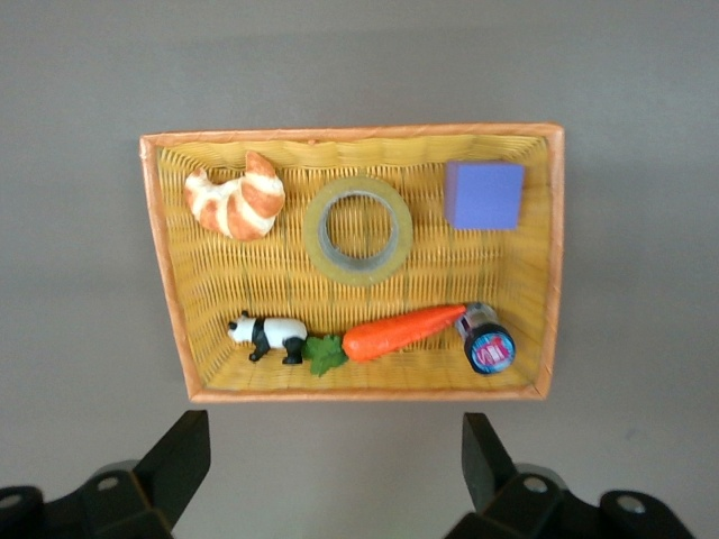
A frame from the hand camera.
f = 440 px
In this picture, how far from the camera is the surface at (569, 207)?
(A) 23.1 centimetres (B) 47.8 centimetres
B

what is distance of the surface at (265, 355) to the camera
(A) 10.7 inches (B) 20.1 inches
B

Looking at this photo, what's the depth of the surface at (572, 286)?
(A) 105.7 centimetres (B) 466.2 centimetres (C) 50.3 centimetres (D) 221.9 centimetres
C

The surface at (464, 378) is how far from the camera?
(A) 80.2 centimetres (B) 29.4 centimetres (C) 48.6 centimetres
C

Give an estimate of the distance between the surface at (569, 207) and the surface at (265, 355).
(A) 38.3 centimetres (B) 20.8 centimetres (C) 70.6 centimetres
A

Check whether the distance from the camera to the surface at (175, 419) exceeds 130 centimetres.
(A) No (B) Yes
A

